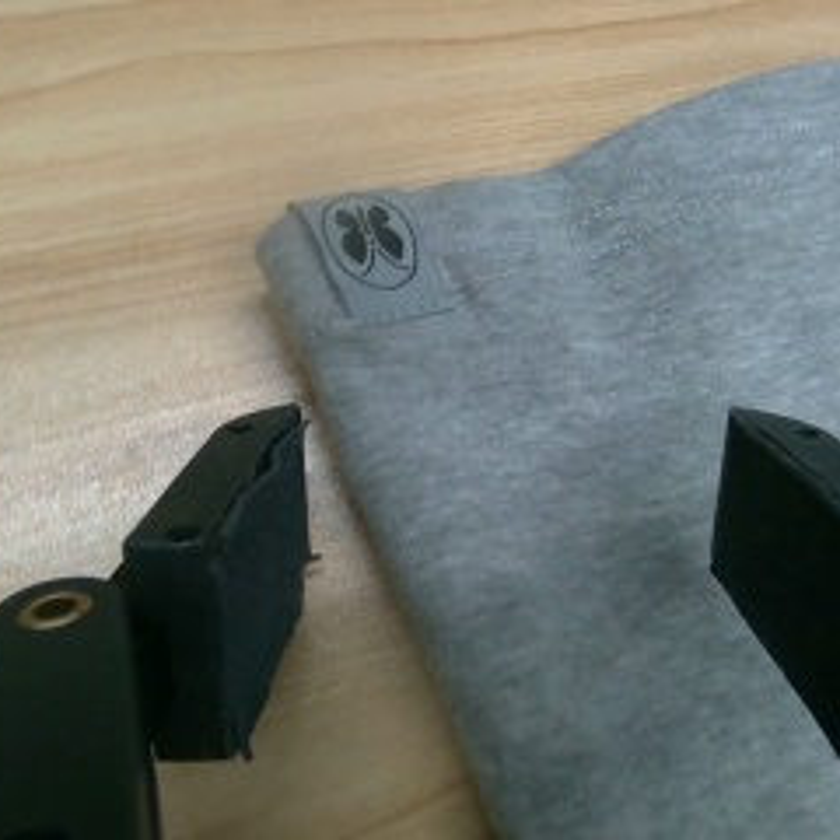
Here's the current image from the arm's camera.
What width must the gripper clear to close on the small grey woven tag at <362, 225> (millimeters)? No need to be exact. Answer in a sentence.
It measures about 15 millimetres.
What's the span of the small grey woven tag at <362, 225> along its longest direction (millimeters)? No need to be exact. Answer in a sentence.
I'd say 22 millimetres.
